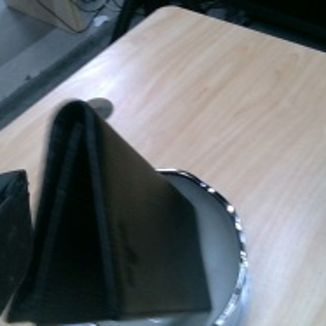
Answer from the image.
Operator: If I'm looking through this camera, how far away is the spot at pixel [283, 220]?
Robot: 36.6 centimetres
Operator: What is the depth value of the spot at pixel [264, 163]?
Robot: 41.0 centimetres
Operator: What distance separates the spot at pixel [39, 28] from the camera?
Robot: 178.0 centimetres
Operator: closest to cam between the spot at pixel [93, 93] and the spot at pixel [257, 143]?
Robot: the spot at pixel [257, 143]
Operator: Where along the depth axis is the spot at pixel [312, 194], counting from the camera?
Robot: 38.0 centimetres
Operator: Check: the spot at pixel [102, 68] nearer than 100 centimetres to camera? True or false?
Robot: true
